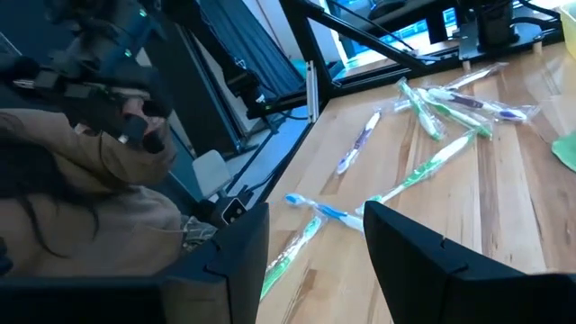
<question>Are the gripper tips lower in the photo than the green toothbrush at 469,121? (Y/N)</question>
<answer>Y.</answer>
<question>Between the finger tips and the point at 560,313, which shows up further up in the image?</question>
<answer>The finger tips.</answer>
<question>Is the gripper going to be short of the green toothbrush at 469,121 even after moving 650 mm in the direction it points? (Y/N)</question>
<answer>N.</answer>
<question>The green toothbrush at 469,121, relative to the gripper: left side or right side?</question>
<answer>Right.</answer>
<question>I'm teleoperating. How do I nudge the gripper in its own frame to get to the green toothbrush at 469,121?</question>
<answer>243 mm right, 38 mm down, 318 mm forward.</answer>
